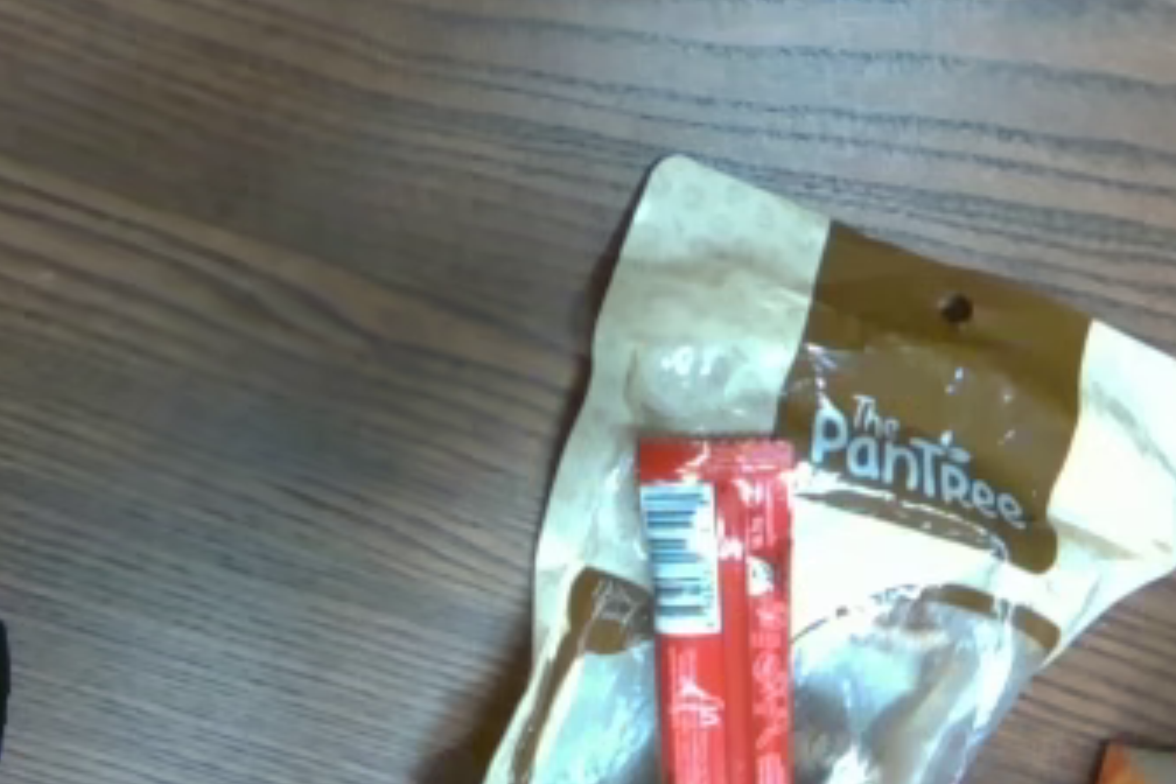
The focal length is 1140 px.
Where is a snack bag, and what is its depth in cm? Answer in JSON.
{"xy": [992, 428], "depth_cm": 25.7}
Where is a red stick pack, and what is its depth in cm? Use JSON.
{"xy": [712, 481], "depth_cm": 24.4}
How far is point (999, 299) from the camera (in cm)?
26.9
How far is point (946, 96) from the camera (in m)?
0.26
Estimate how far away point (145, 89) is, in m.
0.25
